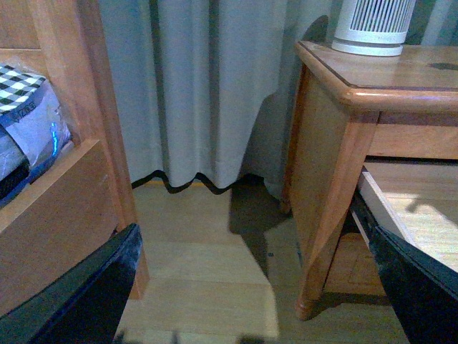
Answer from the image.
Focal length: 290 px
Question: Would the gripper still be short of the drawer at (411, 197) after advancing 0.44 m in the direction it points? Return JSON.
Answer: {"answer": false}

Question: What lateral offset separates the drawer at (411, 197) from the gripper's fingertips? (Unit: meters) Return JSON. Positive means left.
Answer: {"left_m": -0.232}

